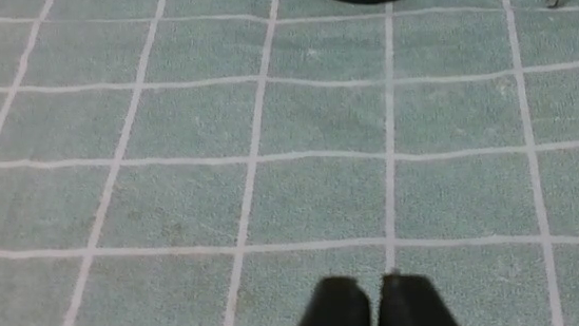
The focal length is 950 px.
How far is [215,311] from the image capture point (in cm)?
30.5

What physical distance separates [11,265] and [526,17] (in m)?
0.222

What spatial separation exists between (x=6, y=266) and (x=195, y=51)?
0.120 m

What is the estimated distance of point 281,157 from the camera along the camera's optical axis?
0.348 metres

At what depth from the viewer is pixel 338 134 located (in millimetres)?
353

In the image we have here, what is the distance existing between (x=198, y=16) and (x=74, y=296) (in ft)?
0.488

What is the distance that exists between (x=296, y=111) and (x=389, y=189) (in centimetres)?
5.5

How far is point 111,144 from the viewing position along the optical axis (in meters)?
0.362

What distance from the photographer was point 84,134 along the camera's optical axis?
0.367 m

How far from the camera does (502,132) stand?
34.5 cm

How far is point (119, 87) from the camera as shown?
0.386 m

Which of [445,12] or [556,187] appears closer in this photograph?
[556,187]

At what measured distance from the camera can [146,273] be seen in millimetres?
317

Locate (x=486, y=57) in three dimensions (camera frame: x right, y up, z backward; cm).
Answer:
(7.9, 4.2, -37.5)

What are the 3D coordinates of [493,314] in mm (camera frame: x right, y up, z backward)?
(62, -46, -291)

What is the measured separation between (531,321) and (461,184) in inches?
2.33

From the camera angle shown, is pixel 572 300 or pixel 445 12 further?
pixel 445 12

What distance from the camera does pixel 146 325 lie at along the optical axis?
0.995ft

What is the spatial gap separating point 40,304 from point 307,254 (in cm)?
8.6

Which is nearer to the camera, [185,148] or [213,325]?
[213,325]

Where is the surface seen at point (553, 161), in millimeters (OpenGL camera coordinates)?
(93, 0, -332)
